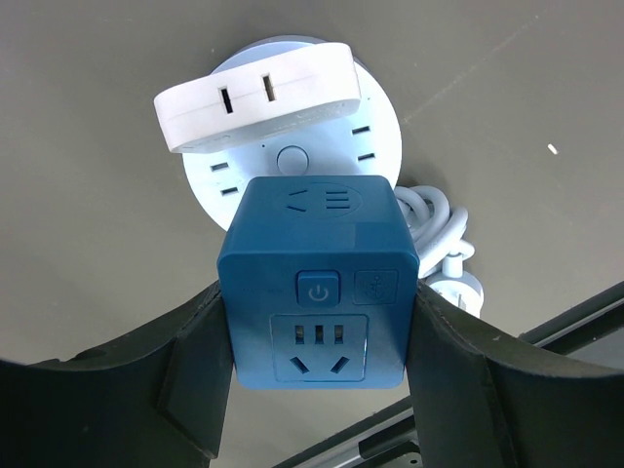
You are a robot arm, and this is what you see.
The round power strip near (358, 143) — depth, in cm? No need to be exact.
17 cm
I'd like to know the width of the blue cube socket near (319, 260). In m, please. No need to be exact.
0.06 m
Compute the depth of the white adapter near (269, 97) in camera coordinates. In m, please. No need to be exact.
0.11 m
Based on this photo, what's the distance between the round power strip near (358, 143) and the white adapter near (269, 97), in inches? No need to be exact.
3 in
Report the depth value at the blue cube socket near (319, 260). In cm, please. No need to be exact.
11 cm
